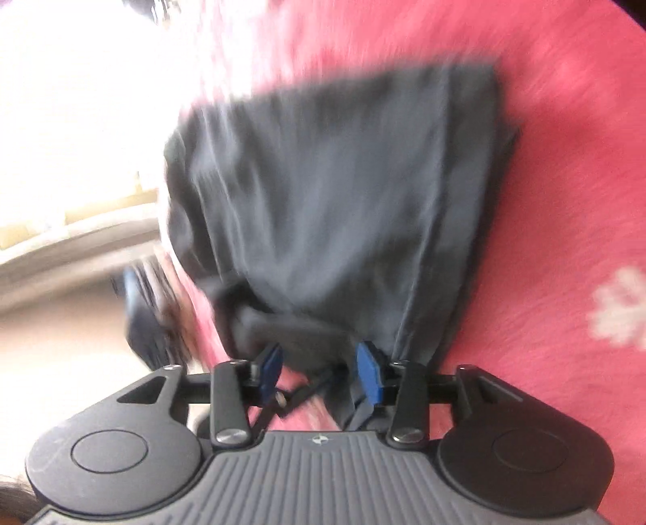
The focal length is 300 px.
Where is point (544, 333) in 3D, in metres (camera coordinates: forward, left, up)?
(0.086, -0.080, -0.020)

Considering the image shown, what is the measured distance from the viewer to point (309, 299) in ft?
0.610

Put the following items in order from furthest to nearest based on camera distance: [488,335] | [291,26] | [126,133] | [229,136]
[126,133], [229,136], [291,26], [488,335]

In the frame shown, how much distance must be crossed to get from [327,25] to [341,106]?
5.7cm

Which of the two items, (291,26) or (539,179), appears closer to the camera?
(539,179)

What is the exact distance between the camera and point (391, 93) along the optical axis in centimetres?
11.0

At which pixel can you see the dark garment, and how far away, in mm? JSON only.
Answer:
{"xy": [343, 194], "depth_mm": 150}

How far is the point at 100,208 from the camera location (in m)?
1.527

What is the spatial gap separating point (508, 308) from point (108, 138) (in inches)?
97.60

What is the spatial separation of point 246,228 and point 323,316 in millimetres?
119

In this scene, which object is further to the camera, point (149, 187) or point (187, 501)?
point (149, 187)

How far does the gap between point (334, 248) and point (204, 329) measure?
1.548 ft

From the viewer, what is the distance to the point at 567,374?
0.079 m

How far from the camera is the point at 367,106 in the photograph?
122 mm

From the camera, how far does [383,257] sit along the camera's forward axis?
13.5 cm

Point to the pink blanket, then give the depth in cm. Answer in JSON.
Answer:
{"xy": [565, 202], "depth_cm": 7.3}

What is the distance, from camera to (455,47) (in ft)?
0.264

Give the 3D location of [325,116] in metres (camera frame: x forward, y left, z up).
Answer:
(0.146, -0.001, 0.087)

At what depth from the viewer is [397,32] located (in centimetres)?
9.6
